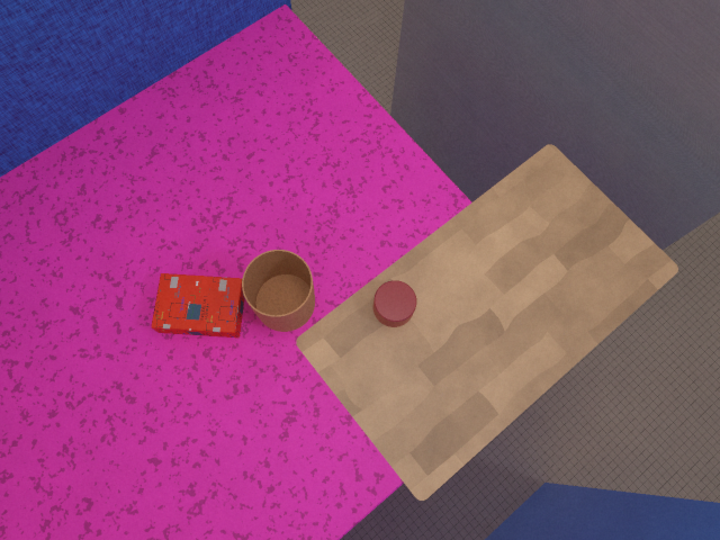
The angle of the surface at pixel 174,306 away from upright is 90°.
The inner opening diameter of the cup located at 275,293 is 0.085 metres.
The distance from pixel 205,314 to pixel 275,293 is 0.101 metres.
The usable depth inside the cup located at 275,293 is 0.092 metres.
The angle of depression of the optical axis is 72°.
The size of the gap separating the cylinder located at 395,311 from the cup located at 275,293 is 0.081 metres.
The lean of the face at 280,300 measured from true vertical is 90°.
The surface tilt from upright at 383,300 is 90°.
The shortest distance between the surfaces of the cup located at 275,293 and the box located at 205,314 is 0.014 metres.
